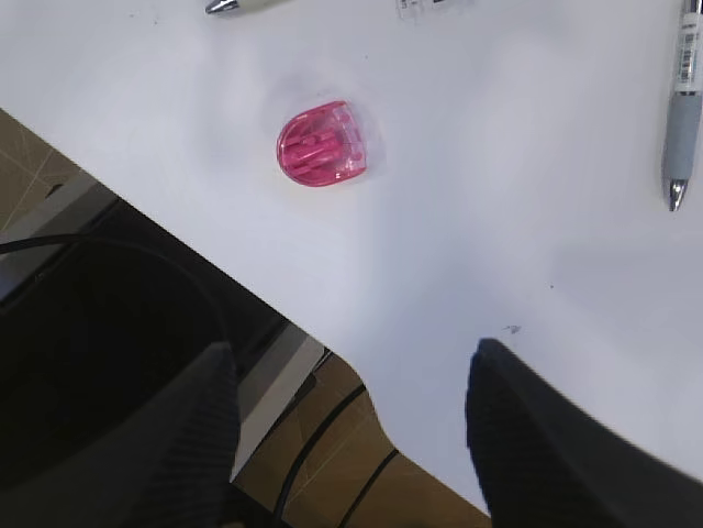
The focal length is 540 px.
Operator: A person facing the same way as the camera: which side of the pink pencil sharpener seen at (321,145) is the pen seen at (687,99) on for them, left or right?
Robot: right
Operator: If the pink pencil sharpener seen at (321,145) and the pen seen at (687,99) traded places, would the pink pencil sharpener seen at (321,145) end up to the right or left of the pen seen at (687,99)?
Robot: right
